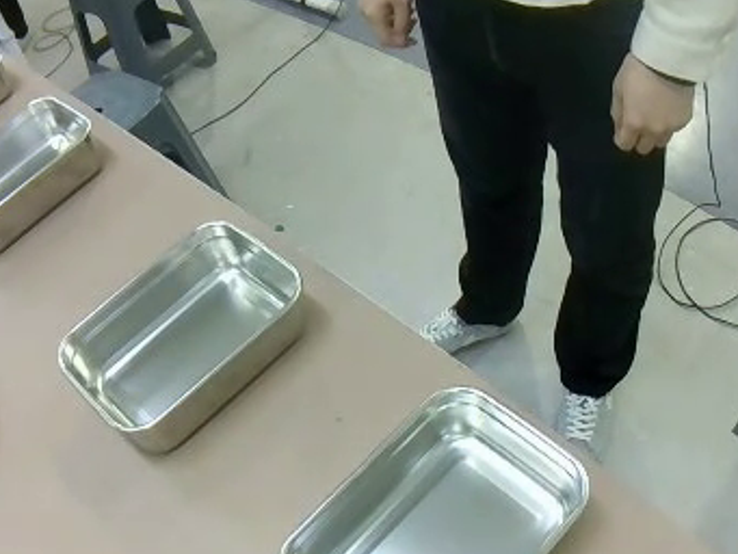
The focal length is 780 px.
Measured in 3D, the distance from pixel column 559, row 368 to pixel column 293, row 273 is 98.4 cm.
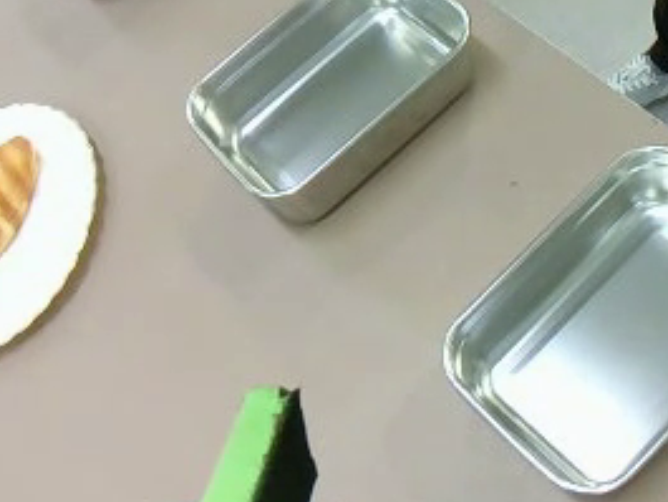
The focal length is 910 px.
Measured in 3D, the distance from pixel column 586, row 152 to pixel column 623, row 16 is 122.0 cm.
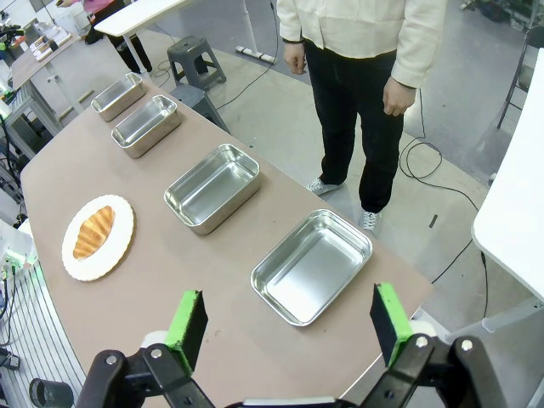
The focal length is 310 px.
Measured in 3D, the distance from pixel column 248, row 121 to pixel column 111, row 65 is 205.9 cm.
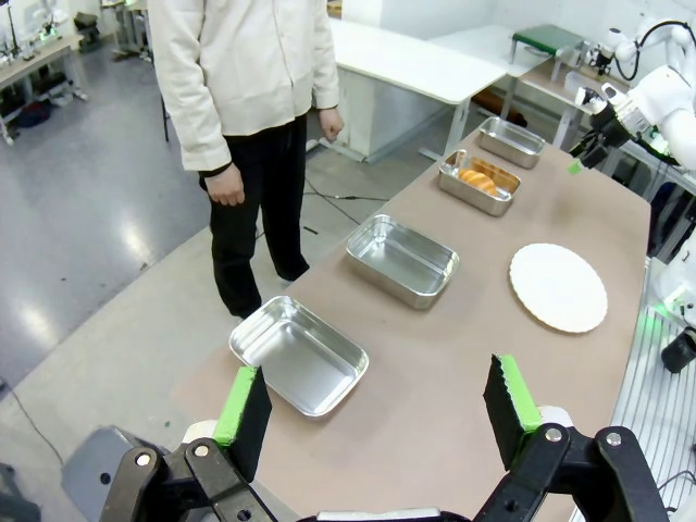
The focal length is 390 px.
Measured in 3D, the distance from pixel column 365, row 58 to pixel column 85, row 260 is 174.5 cm.
